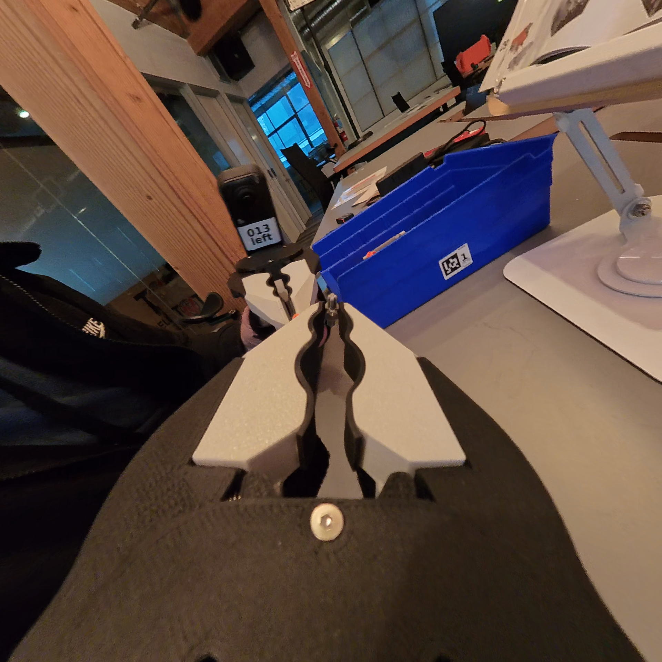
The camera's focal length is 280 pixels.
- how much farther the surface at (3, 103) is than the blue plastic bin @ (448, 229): 169.7 centimeters
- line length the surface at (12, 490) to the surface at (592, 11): 48.3 centimeters
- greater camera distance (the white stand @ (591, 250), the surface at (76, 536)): the white stand @ (591, 250)
